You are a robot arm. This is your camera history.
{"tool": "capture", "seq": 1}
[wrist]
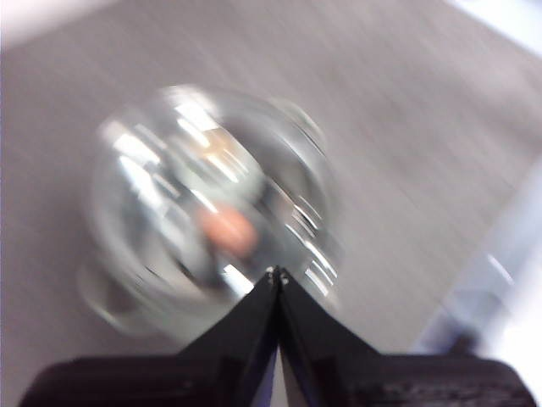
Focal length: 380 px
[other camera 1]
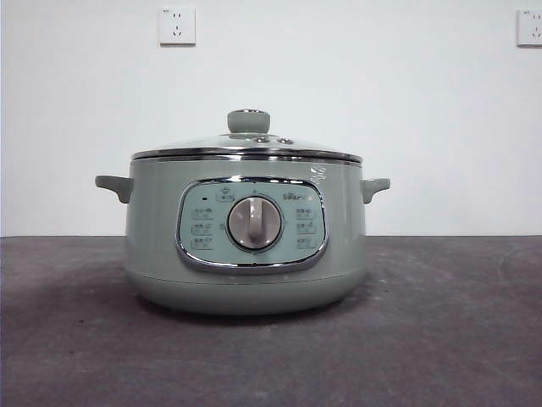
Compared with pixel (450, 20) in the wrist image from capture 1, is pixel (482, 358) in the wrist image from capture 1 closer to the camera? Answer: yep
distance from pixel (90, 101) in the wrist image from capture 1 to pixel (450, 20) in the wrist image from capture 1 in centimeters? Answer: roughly 73.0 cm
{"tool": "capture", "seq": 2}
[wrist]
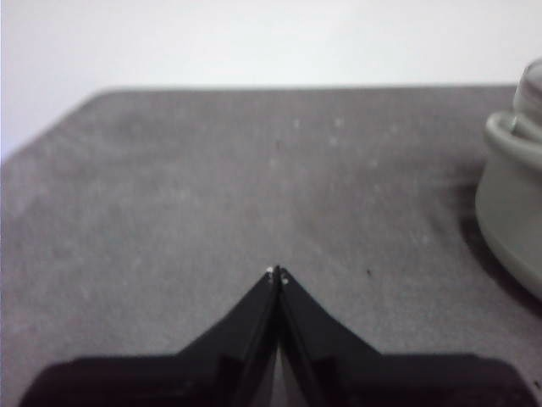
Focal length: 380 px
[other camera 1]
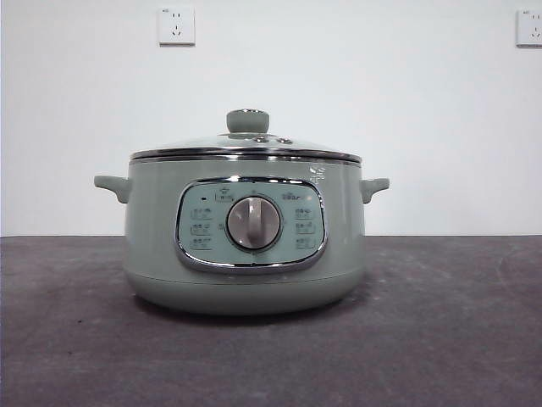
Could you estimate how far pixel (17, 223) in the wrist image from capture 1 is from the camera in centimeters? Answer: roughly 47.6 cm
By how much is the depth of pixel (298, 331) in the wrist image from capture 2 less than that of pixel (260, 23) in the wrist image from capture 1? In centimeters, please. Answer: 64.2 cm
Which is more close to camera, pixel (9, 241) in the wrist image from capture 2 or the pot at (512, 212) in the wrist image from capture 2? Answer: the pot at (512, 212) in the wrist image from capture 2
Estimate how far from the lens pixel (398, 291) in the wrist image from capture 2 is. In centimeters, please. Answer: roughly 28.4 cm
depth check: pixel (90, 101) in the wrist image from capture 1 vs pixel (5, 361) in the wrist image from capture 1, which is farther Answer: pixel (90, 101) in the wrist image from capture 1
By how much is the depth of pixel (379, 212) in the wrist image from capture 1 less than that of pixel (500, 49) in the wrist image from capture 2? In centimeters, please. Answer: 14.6 cm
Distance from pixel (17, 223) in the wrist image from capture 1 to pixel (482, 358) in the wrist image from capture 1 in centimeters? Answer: roughly 54.7 cm
